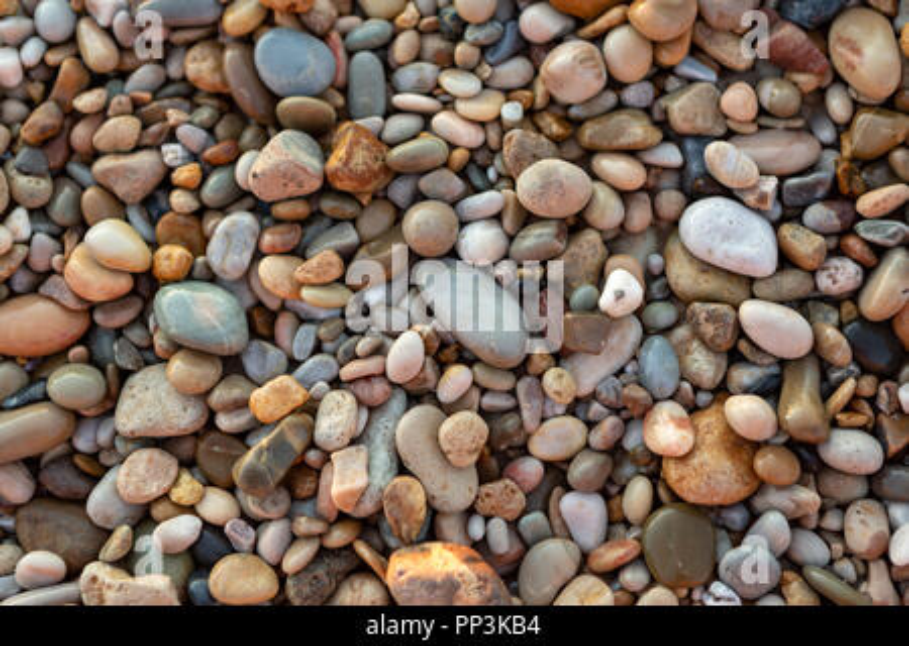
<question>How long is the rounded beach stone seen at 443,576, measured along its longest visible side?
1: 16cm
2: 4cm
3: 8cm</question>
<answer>2</answer>
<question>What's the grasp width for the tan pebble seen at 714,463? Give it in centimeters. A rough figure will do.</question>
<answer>4cm</answer>
